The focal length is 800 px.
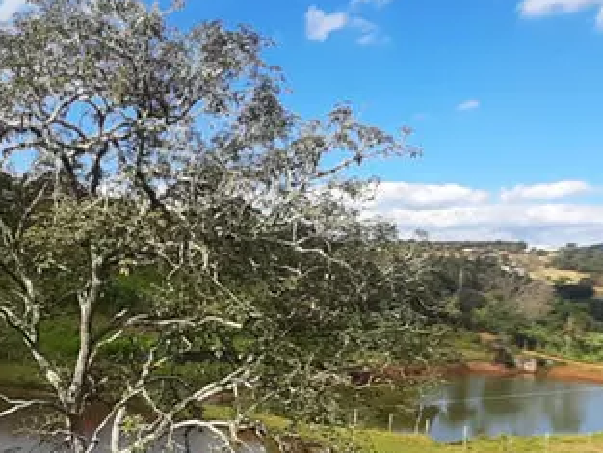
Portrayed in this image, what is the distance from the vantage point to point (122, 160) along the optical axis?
31.4 ft

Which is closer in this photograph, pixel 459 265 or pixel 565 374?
pixel 459 265

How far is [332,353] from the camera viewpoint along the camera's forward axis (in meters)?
10.2

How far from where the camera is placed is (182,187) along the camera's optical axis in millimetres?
9550

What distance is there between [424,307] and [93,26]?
510cm

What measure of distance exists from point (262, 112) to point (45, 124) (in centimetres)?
264

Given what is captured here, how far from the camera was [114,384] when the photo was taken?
11.4m

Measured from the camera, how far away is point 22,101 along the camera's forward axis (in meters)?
9.31

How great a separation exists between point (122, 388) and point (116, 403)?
95 cm

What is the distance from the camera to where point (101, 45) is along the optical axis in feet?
30.4

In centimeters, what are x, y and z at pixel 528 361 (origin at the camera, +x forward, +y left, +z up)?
(8441, -2168, -1377)

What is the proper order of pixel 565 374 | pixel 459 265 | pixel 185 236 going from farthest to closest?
pixel 565 374 > pixel 459 265 > pixel 185 236

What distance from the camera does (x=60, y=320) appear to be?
11.2m

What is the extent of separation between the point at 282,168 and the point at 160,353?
3.07m

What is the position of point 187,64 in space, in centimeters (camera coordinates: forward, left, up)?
(952, 141, 189)

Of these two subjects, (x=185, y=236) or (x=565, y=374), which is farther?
(x=565, y=374)

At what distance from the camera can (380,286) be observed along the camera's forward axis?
9.44 meters

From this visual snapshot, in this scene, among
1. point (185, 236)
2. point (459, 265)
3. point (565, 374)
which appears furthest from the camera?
point (565, 374)

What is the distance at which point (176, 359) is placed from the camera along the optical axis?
11278 mm

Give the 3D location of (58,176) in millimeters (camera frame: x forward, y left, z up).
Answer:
(9548, 3032, 620)

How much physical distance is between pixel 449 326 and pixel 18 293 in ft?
19.1

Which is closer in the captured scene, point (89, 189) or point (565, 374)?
point (89, 189)

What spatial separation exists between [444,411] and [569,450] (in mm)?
19665
